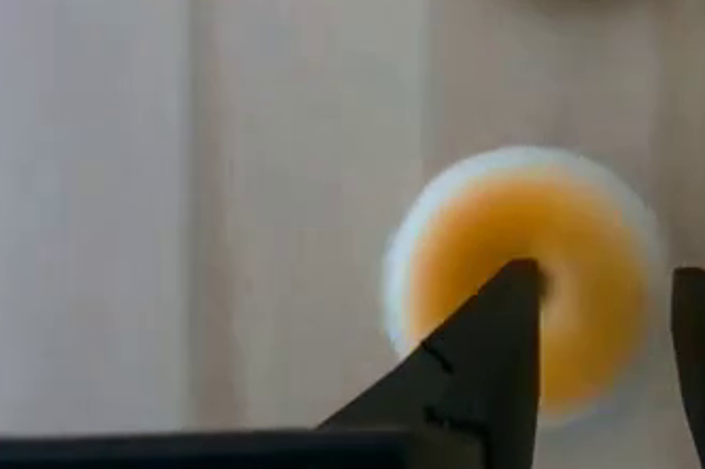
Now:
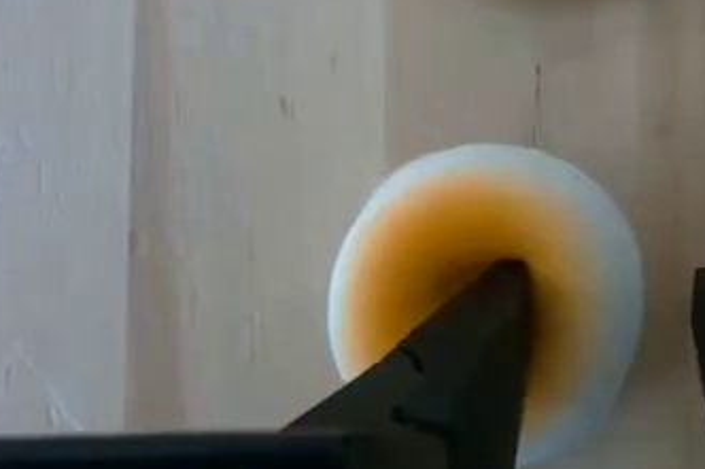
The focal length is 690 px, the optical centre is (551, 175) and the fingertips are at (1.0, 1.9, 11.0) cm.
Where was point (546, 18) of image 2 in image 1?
[570, 31]
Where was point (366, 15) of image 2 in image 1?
[406, 27]
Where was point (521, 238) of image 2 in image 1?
[561, 229]
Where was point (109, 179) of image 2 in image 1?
[164, 179]
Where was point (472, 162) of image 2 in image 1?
[513, 163]
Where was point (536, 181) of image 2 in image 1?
[572, 179]
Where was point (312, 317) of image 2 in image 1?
[365, 311]
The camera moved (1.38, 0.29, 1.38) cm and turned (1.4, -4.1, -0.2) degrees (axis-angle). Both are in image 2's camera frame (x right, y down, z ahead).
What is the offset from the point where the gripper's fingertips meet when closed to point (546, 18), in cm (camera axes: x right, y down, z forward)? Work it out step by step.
Same point in image 1: (570, 31)
Lens distortion: small
With the camera's turn undone = (570, 31) rotated by (-1.4, 4.1, 0.2) degrees = (620, 48)
Shift in x = 620 - 546 = 74 px
Pixels from centre = 620 - 551 = 69 px
Depth = (focal length · move right - pixels from centre · move ahead) / shift = (690 · 1.38 - 69 · 1.38) / 74 = (952.2 - 95.22) / 74 = 856.98 / 74 = 11.6 cm
Right of the camera = (x - centre x) · depth / focal length = (546 - 551) · 11.6 / 690 = -0.1 cm
Down from the camera = (y - centre y) · depth / focal length = (18 - 175) · 11.6 / 690 = -2.6 cm
Offset = (right, down, depth) - fingertips = (-0.1, -2.6, 11.6) - (1.0, 1.9, 11.0) = (-1.1, -4.5, 0.6) cm
Between the fingers? no
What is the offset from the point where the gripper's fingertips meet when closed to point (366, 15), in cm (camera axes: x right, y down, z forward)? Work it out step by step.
Same point in image 1: (406, 27)
Lens distortion: small
With the camera's turn undone = (406, 27) rotated by (-1.4, 4.1, 0.2) degrees = (458, 46)
Shift in x = 458 - 366 = 92 px
Pixels from centre = 458 - 551 = -93 px
Depth = (focal length · move right - pixels from centre · move ahead) / shift = (690 · 1.38 - (-93) · 1.38) / 92 = (952.2 - (-128.34)) / 92 = 1080.54 / 92 = 11.7 cm
Right of the camera = (x - centre x) · depth / focal length = (366 - 551) · 11.7 / 690 = -3.1 cm
Down from the camera = (y - centre y) · depth / focal length = (15 - 175) · 11.7 / 690 = -2.7 cm
Offset = (right, down, depth) - fingertips = (-3.1, -2.7, 11.7) - (1.0, 1.9, 11.0) = (-4.1, -4.6, 0.7) cm
Between the fingers? no
